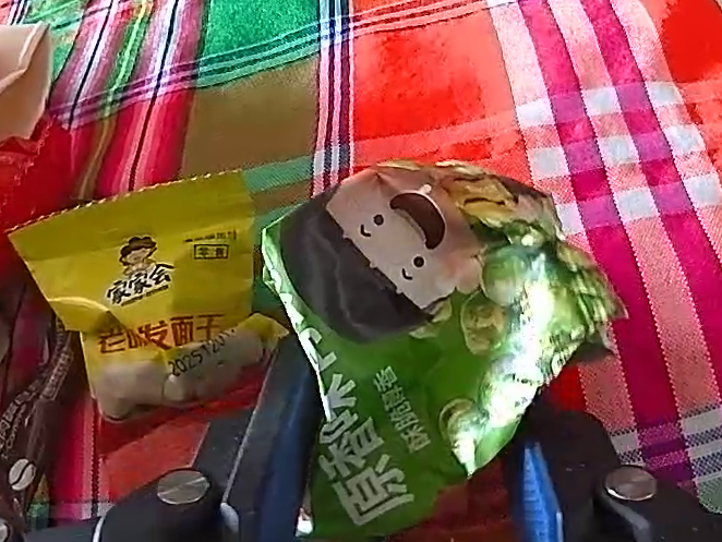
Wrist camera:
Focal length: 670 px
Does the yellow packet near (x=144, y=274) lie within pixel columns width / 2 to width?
no
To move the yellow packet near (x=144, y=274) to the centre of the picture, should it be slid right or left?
right
